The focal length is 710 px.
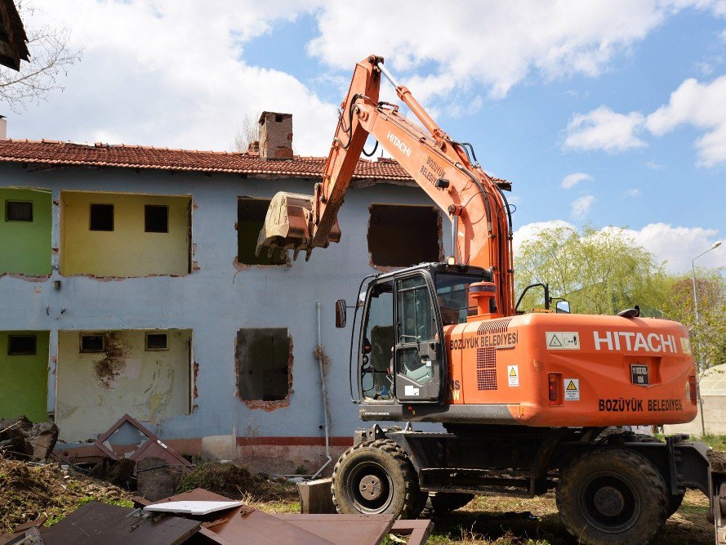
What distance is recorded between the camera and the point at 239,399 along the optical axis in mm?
14450

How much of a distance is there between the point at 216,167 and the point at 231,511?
10029mm

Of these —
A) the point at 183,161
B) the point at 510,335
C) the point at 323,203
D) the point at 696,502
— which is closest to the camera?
the point at 510,335

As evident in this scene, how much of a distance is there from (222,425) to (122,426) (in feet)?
6.23

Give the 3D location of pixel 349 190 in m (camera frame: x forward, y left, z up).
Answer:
(15.85, 0.31, 1.82)

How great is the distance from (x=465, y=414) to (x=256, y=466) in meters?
7.54

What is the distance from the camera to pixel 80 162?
14119 millimetres

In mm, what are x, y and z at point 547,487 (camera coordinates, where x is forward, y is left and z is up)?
(7551, -1962, -2282)

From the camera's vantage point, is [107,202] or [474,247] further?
[107,202]

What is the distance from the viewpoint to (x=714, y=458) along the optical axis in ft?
22.6

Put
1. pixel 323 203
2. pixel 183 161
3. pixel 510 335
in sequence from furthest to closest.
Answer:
pixel 183 161 > pixel 323 203 > pixel 510 335

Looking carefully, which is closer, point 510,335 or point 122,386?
point 510,335

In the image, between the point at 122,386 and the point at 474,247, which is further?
the point at 122,386

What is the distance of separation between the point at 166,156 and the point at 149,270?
8.63 feet

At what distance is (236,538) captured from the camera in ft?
18.6

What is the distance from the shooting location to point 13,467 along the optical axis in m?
9.02

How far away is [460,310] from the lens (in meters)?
7.91

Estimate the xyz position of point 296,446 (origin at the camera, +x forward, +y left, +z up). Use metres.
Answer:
(14.44, 1.34, -3.53)

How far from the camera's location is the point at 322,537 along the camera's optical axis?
6141 mm

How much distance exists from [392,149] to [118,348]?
8789 millimetres

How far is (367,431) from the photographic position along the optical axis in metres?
8.78

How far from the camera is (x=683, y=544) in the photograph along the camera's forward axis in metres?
7.29

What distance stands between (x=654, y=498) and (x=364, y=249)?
9880 millimetres
